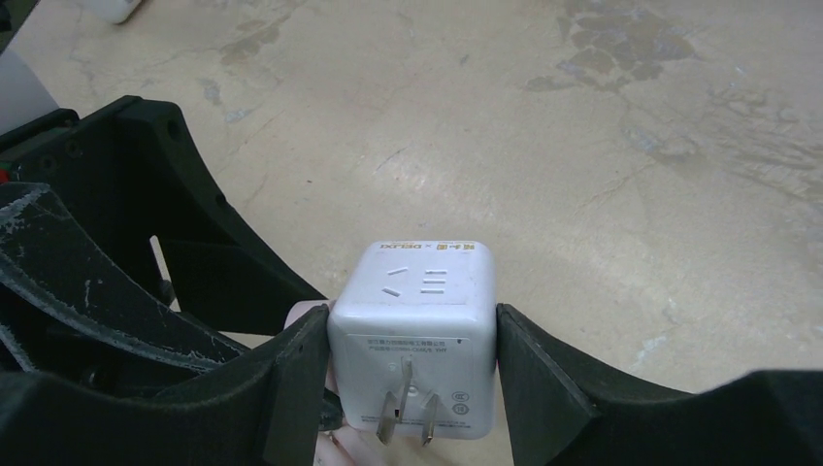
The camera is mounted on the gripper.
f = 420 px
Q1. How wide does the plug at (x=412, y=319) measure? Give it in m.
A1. 0.053 metres

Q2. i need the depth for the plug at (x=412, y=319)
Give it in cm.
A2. 13.2 centimetres

